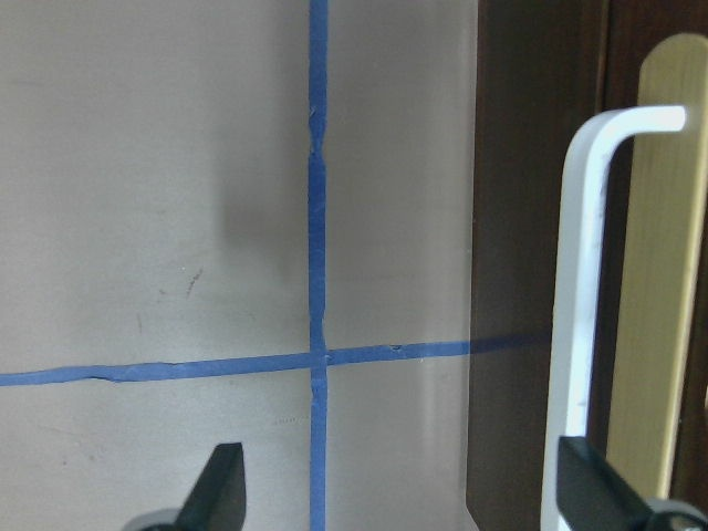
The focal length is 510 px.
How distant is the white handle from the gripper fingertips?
Close to 11.9 centimetres.
